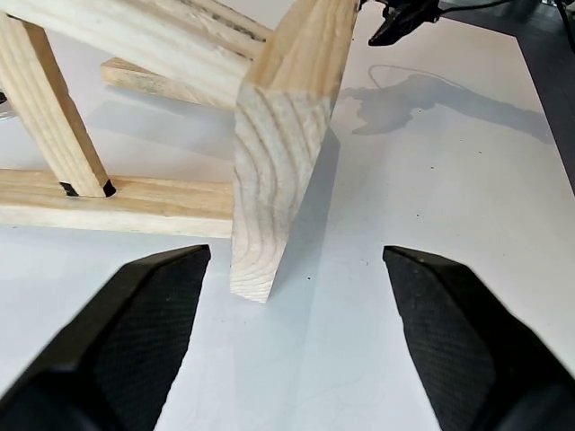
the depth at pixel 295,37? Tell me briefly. Depth: 0.083 meters.
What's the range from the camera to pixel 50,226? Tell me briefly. 0.177 meters.
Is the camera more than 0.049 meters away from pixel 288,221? yes
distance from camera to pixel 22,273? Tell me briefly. Approximately 0.165 meters.
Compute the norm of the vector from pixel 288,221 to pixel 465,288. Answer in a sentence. It's about 0.058 meters.
